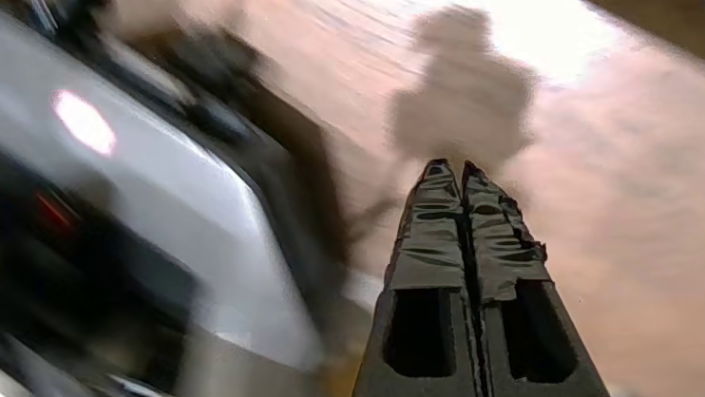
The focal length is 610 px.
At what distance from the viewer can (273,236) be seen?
1.432ft

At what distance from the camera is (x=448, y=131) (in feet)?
2.08

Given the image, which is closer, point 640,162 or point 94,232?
point 94,232

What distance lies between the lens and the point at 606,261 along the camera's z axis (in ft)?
2.08

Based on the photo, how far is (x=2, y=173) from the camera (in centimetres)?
47.6

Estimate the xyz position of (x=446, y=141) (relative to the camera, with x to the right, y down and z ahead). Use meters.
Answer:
(0.099, -0.059, 0.638)

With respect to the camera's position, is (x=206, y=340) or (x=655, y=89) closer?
(x=206, y=340)

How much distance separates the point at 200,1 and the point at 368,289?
1.178 feet

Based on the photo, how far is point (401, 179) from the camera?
2.172 ft

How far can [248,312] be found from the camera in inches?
18.31

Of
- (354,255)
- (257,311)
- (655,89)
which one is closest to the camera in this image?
(257,311)

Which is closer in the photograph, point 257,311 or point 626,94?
point 257,311

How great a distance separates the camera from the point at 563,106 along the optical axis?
23.54 inches

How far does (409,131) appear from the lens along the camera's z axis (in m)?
0.64

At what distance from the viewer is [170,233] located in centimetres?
45.6

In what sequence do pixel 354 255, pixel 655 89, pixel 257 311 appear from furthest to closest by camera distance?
1. pixel 354 255
2. pixel 655 89
3. pixel 257 311

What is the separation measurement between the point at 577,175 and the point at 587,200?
30mm

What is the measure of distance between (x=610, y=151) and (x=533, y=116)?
0.09 metres

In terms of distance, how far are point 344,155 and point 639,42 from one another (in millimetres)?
315

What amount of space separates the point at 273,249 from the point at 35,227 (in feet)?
0.63

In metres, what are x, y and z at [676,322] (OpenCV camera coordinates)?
(0.352, 0.134, 0.634)

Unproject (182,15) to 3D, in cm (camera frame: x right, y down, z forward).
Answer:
(-17.4, -18.9, 65.9)

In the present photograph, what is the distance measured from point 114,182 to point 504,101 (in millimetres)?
369
